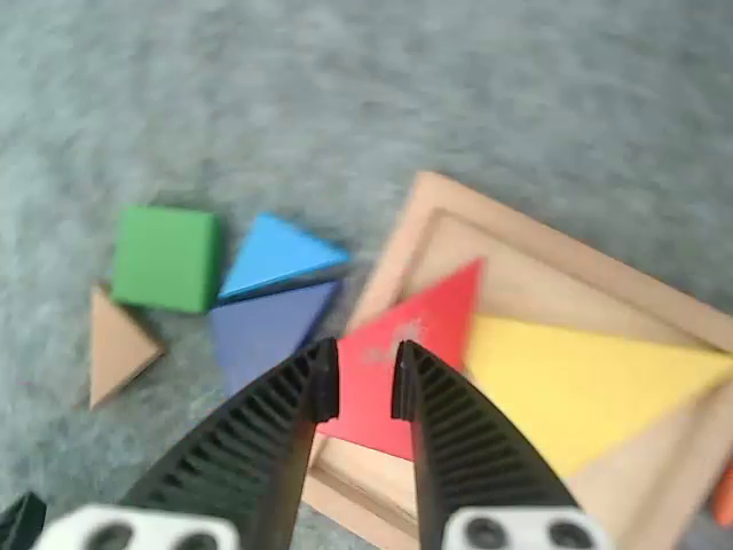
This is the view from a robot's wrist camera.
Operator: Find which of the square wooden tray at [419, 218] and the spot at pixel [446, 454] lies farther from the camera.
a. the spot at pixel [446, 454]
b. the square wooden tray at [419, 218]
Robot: b. the square wooden tray at [419, 218]
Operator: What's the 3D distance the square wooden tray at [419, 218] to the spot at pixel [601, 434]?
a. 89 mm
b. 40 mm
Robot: a. 89 mm
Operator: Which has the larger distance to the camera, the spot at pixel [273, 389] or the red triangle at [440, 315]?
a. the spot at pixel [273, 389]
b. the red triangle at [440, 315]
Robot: b. the red triangle at [440, 315]
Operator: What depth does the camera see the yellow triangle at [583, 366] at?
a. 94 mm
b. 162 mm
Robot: b. 162 mm
